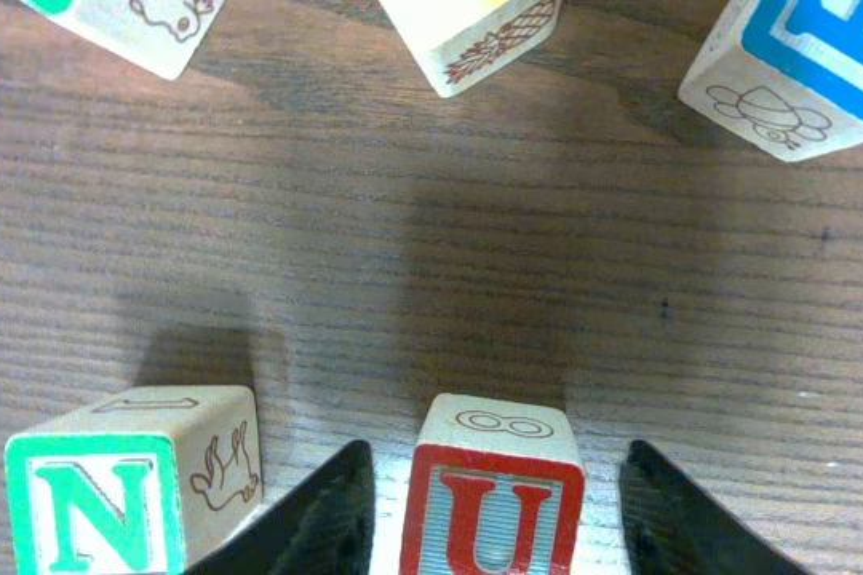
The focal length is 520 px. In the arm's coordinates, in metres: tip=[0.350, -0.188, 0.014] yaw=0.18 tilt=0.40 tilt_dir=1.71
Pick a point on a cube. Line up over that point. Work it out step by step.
Cube: at (814, 69)
Spot straight below the gripper: (487, 471)
Gap right in the image ≈ 0.051 m
Gap up in the image ≈ 0.069 m
Image right, in the arm's axes = (cos(yaw), sin(yaw)) = (cos(0.18), sin(0.18)) = (0.984, 0.179)
Image up, in the arm's axes = (-sin(yaw), cos(yaw)) = (-0.179, 0.984)
Move = gap right × image right + gap up × image up = 0.051 × (0.984, 0.179) + 0.069 × (-0.179, 0.984) = (0.038, 0.077) m
Goal = tip + move = (0.350, -0.188) + (0.038, 0.077) = (0.388, -0.111) m
Length of the move = √(0.038² + 0.077²) = 0.086 m
Lined up already (within 0.02 m)? 0.086 ≥ 0.02, so no
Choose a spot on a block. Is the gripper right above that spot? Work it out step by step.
Block: at (135, 471)
Spot straight below the gripper: (487, 471)
Gap right in the image ≈ -0.062 m
Gap up in the image ≈ 0.001 m
Image right, in the arm's axes = (cos(yaw), sin(yaw)) = (cos(0.18), sin(0.18)) = (0.984, 0.179)
Image up, in the arm's axes = (-sin(yaw), cos(yaw)) = (-0.179, 0.984)
Move = gap right × image right + gap up × image up = -0.062 × (0.984, 0.179) + 0.001 × (-0.179, 0.984) = (-0.061, -0.010) m
Goal = tip + move = (0.350, -0.188) + (-0.061, -0.010) = (0.289, -0.198) m
Length of the move = √((-0.061)² + (-0.010)²) = 0.062 m
Lined up (within 0.02 m)? 0.062 ≥ 0.02, so no
